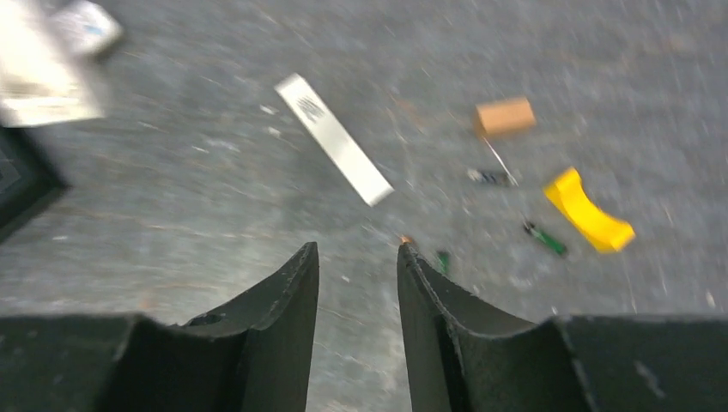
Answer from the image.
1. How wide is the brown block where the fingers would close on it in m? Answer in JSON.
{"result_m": 0.032}
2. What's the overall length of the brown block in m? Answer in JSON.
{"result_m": 0.053}
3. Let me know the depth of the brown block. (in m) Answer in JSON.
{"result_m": 0.346}
